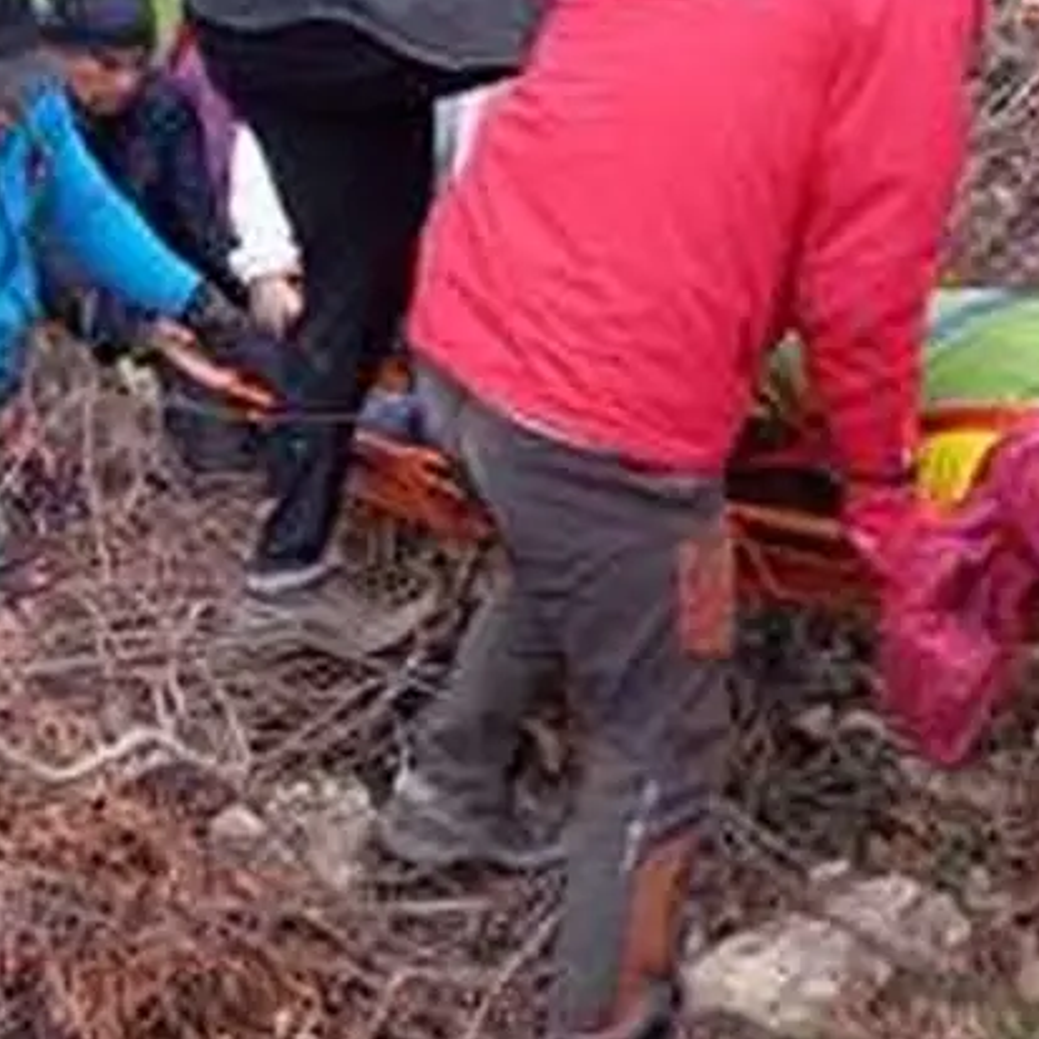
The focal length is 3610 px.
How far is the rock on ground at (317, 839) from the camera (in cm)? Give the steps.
Endpoints: (325, 773), (326, 887)
True size: about 14.2 cm
Size in pixels = sqrt((326 - 325)^2 + (887 - 773)^2) = 114 px
Distance from the camera = focal length * true size / size in pixels = 3610 * 14.2 / 114 = 449.7 cm
